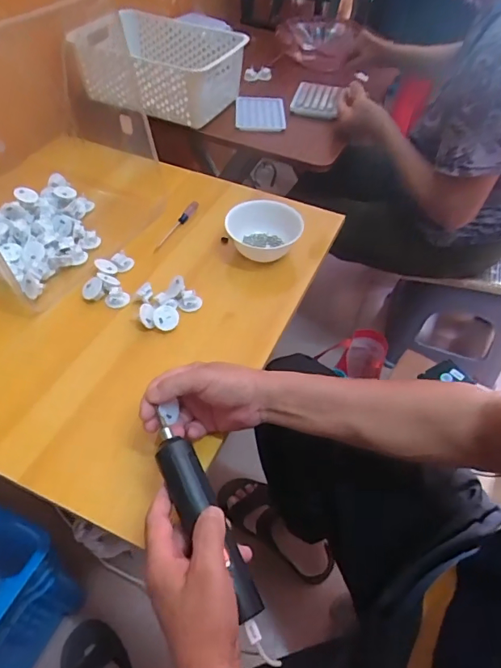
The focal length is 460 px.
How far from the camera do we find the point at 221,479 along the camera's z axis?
0.972m

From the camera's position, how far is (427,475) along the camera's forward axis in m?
0.543

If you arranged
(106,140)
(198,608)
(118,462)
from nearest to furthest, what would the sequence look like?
(198,608) → (118,462) → (106,140)

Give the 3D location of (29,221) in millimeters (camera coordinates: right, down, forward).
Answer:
(-324, -165, 682)

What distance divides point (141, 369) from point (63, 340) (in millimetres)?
120

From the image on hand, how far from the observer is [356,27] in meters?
1.192

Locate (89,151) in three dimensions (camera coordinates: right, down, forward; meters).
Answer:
(-0.303, -0.342, 0.875)

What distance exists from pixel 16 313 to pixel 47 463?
22.7 centimetres

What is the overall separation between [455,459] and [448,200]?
0.455 meters

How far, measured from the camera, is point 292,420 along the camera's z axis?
1.537 feet

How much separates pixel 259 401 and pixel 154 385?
107 millimetres

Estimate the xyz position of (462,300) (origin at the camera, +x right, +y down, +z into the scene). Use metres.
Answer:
(0.467, -0.073, 1.005)

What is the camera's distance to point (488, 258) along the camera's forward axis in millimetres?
935

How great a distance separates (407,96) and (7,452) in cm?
125.4

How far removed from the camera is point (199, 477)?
0.417 m

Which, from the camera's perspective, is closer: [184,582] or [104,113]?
[184,582]

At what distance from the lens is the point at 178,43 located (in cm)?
96.2

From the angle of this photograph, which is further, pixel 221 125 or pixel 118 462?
pixel 221 125

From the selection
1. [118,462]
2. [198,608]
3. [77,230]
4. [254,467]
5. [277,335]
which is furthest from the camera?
[254,467]

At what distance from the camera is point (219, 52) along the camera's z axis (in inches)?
36.78

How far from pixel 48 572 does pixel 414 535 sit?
20.33 inches

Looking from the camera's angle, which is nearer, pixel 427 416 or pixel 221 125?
pixel 427 416

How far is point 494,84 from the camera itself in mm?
655
